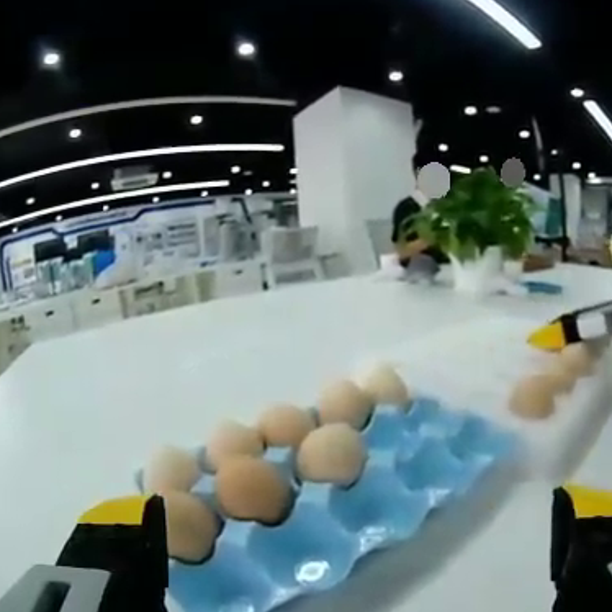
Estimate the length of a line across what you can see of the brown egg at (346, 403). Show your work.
Actual size ≈ 4.1 cm
Opposite edges: (320, 399), (371, 408)
Size in the image = √((371 − 320)² + (408 − 399)²) = 52 px
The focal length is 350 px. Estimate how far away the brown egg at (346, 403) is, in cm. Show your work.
Depth = focal length × actual size / size in the image = 350 × 4.1 / 52 = 27.6 cm
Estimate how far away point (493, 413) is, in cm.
25.4
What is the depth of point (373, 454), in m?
0.208
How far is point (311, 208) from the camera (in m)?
3.994
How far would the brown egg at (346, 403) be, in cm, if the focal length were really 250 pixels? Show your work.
Depth = focal length × actual size / size in the image = 250 × 4.1 / 52 = 19.7 cm
